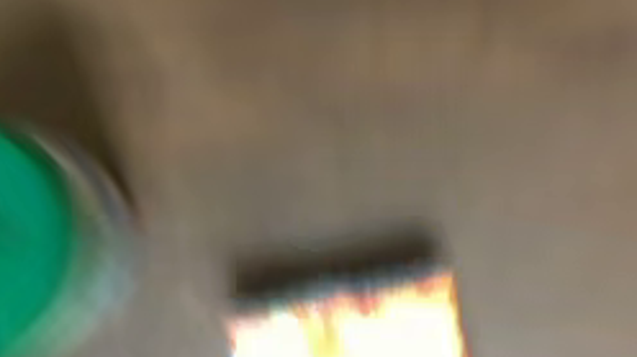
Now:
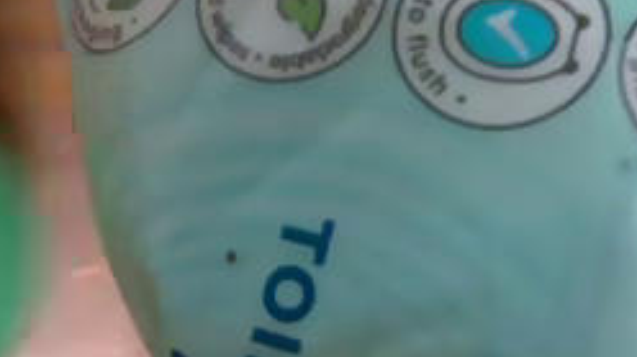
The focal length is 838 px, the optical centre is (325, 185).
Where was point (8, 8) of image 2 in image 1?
[123, 66]
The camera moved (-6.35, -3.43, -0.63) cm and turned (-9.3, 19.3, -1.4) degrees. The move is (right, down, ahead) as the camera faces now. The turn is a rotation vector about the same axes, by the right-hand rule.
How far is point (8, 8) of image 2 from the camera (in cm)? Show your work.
In image 1: (123, 66)
Lens distortion: small
Corrected for the turn = (123, 66) rotated by (9.3, -19.3, 1.4) degrees = (-228, -120)
Disparity in x = -228 - 8 = -236 px
Pixels from centre = -228 - 325 = -553 px
Depth = (focal length * move right - pixels from centre * move ahead) / disparity = (838 * (-6.35) - (-553) * (-0.63)) / (-236) = (-5321.3 - 348.39) / (-236) = -5669.69 / (-236) = 24.0 cm
